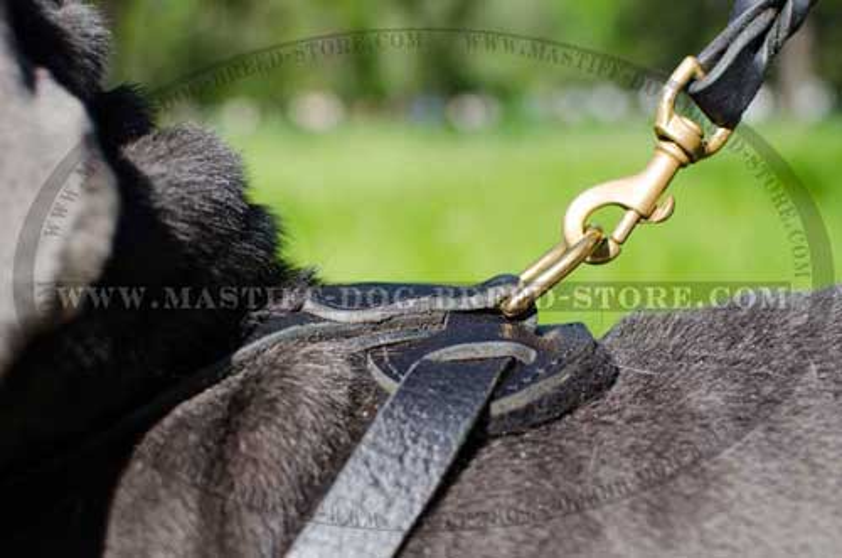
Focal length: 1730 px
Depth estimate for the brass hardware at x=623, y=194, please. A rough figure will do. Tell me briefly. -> The brass hardware at x=623, y=194 has a depth from the camera of 65 cm.
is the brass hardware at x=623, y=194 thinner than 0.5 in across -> no
